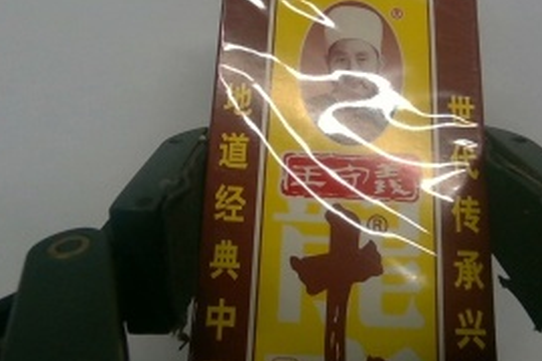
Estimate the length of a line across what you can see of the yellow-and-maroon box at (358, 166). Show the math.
True size ~ 5.3 cm
Endpoints: (208, 166), (480, 166)
Size in pixels = 480 - 208 = 272 px
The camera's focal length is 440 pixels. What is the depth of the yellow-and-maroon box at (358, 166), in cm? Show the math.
Depth = focal length * true size / size in pixels = 440 * 5.3 / 272 = 8.6 cm
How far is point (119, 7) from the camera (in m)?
0.15
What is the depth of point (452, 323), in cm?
7.9
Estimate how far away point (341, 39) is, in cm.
9.2
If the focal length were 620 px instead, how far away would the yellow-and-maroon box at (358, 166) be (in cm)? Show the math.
Depth = focal length * true size / size in pixels = 620 * 5.3 / 272 = 12.1 cm
